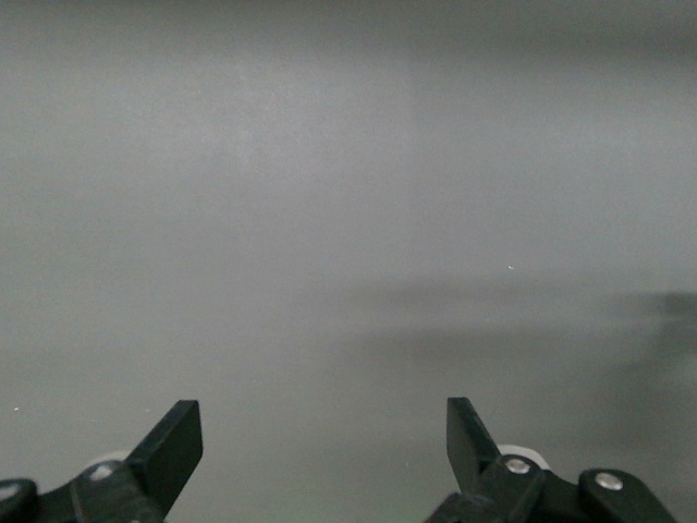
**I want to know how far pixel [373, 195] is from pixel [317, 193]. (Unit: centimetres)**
7.3

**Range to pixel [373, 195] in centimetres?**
55.4

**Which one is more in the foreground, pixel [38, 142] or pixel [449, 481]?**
pixel [38, 142]

